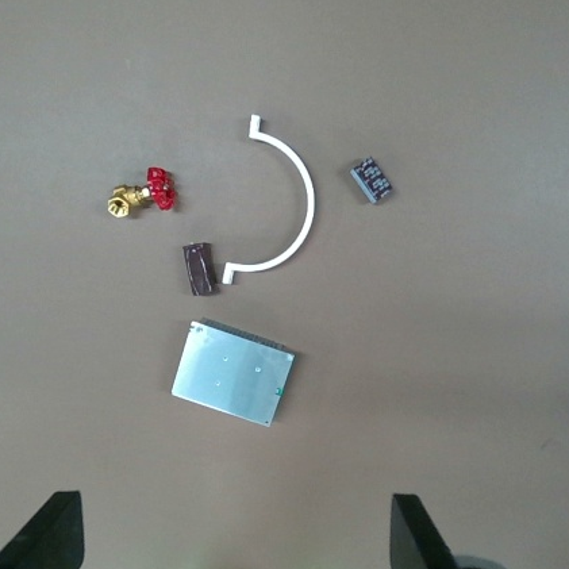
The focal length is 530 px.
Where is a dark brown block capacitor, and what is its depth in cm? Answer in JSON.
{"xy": [199, 268], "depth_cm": 63.4}
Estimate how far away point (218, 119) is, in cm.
62.1
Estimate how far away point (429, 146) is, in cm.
61.1
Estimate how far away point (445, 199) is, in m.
0.621
